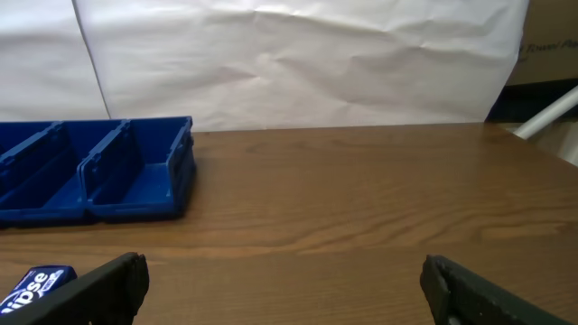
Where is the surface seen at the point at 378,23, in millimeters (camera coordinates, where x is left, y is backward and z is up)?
(-163, -525, 252)

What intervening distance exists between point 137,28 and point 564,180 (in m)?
0.725

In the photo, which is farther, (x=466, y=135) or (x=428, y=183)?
(x=466, y=135)

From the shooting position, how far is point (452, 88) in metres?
0.607

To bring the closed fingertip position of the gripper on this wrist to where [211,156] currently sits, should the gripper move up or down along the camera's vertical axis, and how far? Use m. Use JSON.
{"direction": "up", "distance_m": 0.046}

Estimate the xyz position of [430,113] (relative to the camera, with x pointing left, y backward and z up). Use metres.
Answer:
(-0.307, -0.633, 0.112)

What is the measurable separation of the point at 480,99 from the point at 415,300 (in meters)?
0.529

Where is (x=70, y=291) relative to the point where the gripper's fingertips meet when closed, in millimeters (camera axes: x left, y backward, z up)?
(52, 29, 0)

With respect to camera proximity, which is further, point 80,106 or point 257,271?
point 80,106

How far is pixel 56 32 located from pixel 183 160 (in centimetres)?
32.6

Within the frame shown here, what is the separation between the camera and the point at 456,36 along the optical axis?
55.1cm

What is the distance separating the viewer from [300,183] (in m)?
0.445

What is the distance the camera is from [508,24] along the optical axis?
55.0 centimetres

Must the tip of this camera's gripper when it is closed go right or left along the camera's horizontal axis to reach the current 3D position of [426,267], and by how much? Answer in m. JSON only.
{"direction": "right", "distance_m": 0.045}

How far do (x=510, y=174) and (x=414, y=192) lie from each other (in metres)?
0.185

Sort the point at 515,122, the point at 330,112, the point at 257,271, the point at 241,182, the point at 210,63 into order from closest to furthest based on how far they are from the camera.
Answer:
the point at 257,271, the point at 241,182, the point at 210,63, the point at 330,112, the point at 515,122

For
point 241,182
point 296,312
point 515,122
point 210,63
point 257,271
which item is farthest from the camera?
point 515,122

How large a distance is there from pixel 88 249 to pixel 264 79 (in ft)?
1.250

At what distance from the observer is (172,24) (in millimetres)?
488

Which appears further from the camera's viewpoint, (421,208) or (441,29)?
(441,29)

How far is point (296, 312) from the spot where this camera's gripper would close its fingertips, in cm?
19.2

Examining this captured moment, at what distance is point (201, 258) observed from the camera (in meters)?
0.317

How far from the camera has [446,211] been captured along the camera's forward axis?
0.389 m

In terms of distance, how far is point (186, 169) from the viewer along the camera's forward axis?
41.7 cm

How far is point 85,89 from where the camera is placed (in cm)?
52.7

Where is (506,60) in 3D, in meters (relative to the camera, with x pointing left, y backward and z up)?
(-0.435, -0.583, 0.210)

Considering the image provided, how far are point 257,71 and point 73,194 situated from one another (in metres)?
0.350
